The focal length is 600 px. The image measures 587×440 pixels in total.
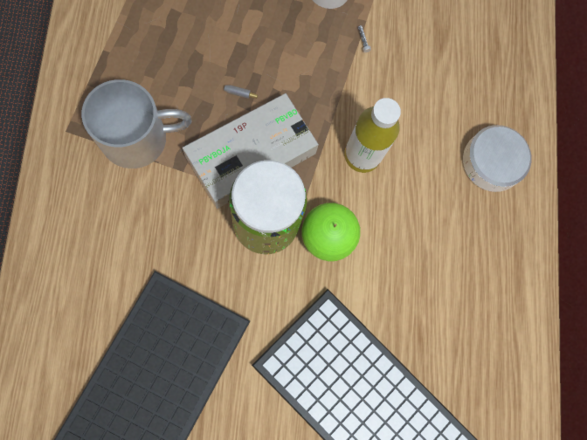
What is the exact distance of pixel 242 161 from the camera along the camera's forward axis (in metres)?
0.74

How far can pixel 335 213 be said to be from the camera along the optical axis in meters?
0.71

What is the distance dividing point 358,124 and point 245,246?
203 mm

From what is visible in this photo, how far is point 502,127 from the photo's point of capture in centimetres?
78.2

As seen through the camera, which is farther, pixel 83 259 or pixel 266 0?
pixel 266 0

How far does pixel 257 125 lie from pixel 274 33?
155 mm

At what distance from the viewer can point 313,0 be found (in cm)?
84.0

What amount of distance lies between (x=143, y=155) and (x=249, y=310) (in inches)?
8.95

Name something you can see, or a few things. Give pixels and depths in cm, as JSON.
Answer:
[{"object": "box", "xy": [249, 146], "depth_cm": 75.0}, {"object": "plug", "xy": [239, 92], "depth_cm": 79.3}, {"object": "bottle", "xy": [373, 135], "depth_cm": 67.9}, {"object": "jar", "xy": [267, 206], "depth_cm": 62.8}]

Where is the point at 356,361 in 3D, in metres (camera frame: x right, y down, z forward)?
(0.076, 0.171, 0.723)

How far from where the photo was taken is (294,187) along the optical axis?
2.082ft

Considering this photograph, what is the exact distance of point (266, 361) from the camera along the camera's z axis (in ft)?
2.35

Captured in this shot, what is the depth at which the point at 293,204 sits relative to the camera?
63.1cm

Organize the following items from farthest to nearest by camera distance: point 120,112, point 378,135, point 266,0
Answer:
point 266,0
point 120,112
point 378,135

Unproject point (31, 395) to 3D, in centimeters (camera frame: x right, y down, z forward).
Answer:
(-29.9, 20.1, 70.9)

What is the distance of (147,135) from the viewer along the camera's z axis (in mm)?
700

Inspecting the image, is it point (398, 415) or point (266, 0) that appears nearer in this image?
point (398, 415)

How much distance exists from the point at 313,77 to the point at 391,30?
135 millimetres
